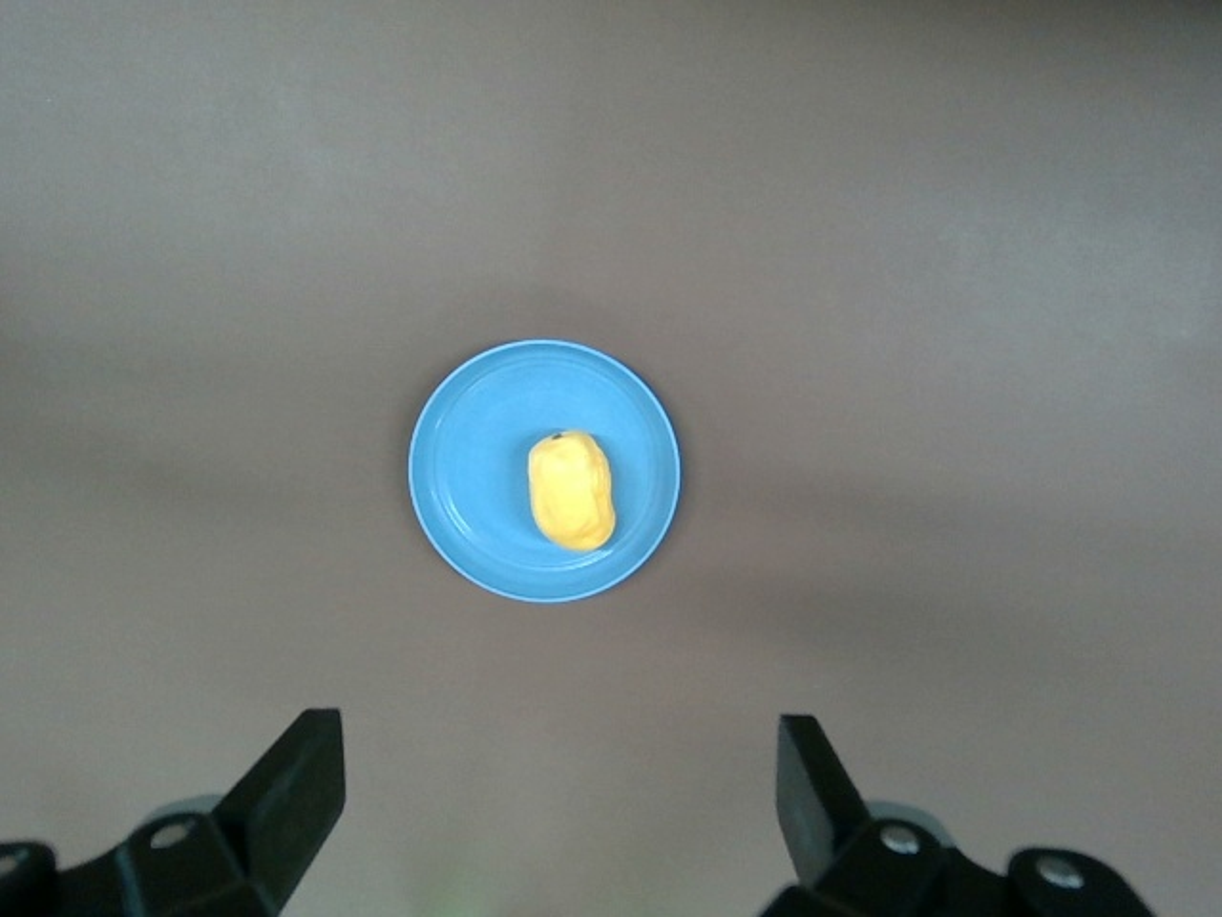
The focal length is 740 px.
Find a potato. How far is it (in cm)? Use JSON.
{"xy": [569, 490], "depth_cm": 51.9}
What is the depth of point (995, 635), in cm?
59.4
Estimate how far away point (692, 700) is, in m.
0.608
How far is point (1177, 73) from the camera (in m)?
0.506
